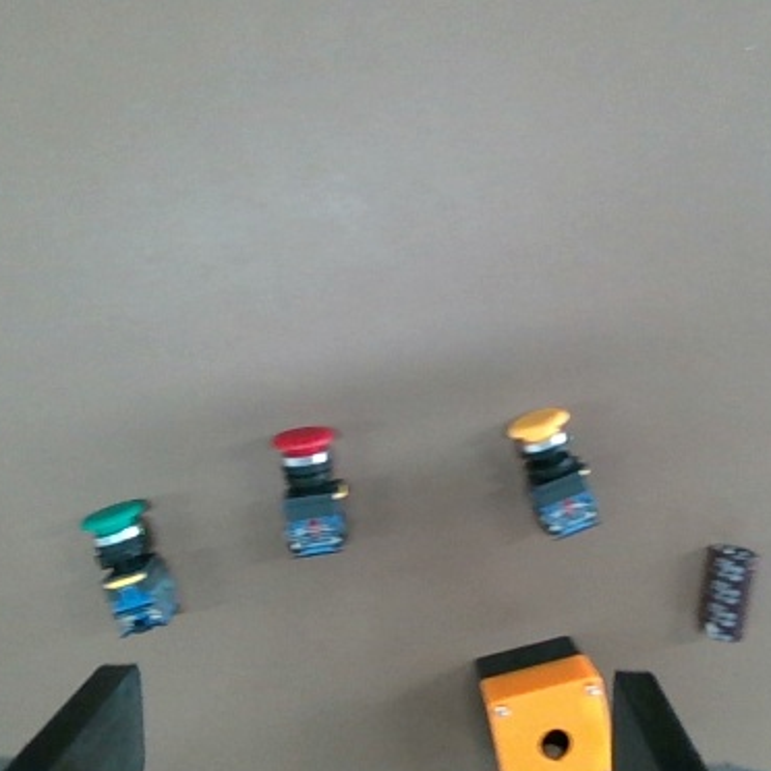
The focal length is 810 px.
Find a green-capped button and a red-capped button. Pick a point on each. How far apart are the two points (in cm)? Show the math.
Green-capped button: pixel (112, 519), depth ~ 49.0 cm
Red-capped button: pixel (301, 442), depth ~ 49.8 cm
Difference across the image ~ 12.4 cm
Depth difference = 49.8 - 49.0 = 0.8 cm
Straight-line distance = sqrt(difference across the image**2 + depth difference**2) = sqrt(12.4**2 + 0.8**2) = 12.4 cm
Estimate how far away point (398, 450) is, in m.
0.532
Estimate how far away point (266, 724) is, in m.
0.550
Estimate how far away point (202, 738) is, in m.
0.546
